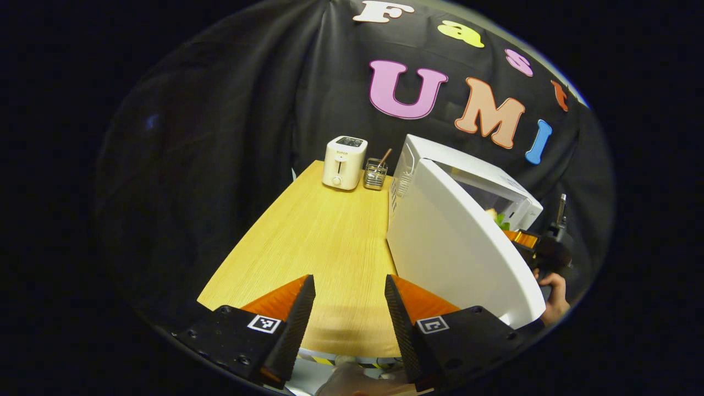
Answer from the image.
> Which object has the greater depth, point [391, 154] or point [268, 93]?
Point [391, 154]
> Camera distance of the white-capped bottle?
No white-capped bottle in this image
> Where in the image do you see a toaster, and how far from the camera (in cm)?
[344, 162], 54.7 cm
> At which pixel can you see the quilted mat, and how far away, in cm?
Can't see any quilted mat
